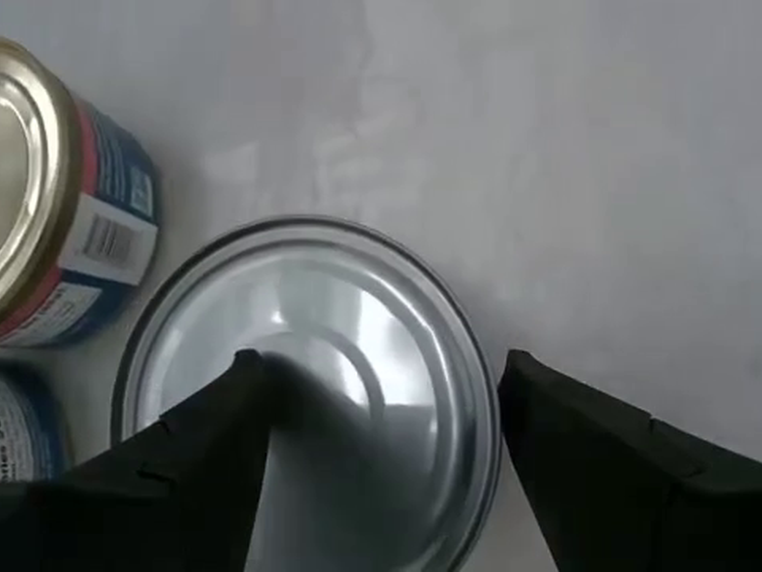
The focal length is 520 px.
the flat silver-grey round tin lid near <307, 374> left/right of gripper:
left
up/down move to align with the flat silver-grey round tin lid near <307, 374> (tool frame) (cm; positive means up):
0.2
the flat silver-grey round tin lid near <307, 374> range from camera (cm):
10.8
